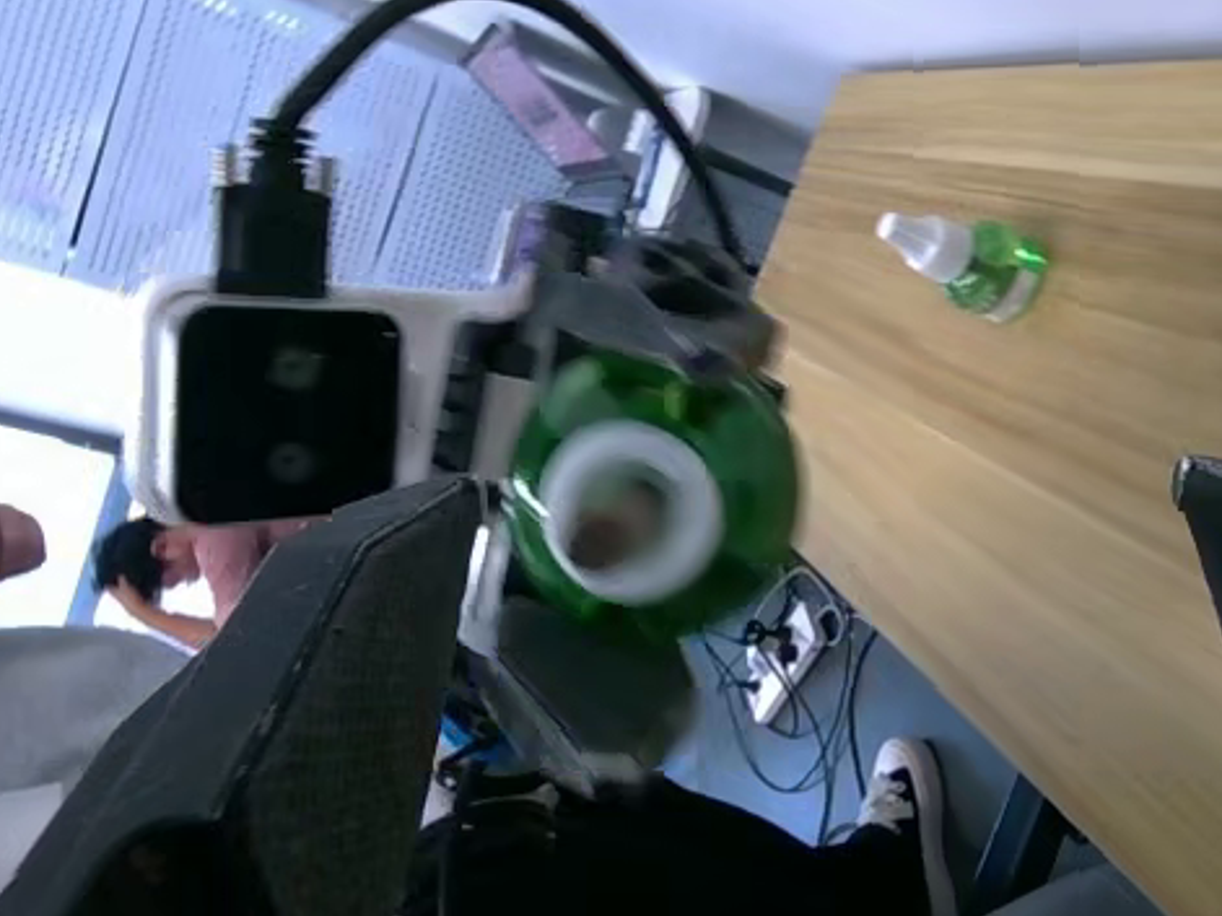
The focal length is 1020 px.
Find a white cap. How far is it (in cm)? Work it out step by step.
Location: (924, 245)
Edges: (881, 218), (969, 262)
Span in the image = sqrt((969 - 881)**2 + (262 - 218)**2) = 98 px
True span ~ 4.6 cm
Depth = focal length * true span / span in the image = 1020 * 4.6 / 98 = 47.9 cm
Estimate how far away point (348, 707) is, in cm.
7.1
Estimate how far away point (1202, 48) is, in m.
0.46
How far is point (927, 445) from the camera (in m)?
0.55
